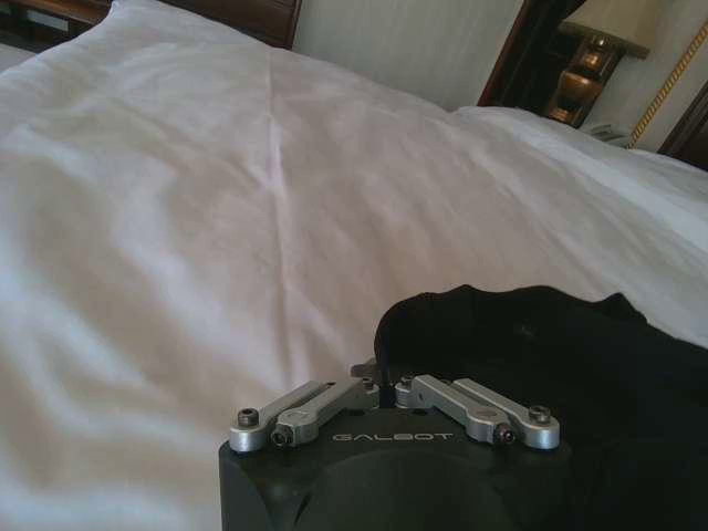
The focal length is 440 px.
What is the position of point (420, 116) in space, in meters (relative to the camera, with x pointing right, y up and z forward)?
(0.147, 0.347, 0.970)

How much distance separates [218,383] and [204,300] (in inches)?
2.41

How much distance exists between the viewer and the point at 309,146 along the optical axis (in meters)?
0.527

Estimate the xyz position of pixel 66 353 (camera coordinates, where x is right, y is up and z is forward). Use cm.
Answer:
(-12.8, -3.6, 19.3)

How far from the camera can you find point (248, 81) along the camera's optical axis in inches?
26.87

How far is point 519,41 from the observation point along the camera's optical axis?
3.089 m

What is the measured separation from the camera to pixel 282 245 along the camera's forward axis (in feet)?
1.036

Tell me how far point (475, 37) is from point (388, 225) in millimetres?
3305

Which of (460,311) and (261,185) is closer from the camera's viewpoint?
(460,311)

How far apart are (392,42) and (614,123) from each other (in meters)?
1.616

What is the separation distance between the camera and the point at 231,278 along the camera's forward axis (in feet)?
0.888

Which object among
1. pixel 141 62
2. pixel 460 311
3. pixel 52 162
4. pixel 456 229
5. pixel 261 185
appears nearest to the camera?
pixel 460 311

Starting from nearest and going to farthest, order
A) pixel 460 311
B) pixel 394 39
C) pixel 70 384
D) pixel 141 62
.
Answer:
pixel 70 384 < pixel 460 311 < pixel 141 62 < pixel 394 39

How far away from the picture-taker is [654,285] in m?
0.549

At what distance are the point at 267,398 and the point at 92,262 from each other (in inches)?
5.27

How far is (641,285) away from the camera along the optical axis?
1.756 feet

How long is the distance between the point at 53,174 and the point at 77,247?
3.68 inches

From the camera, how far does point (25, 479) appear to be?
147 millimetres

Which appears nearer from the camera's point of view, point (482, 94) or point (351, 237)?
point (351, 237)

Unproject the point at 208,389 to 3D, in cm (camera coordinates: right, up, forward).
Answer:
(-6.7, -5.4, 19.9)

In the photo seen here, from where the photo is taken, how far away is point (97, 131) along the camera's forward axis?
390 millimetres

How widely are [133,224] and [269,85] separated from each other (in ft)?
1.625

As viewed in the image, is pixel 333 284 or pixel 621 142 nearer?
pixel 333 284
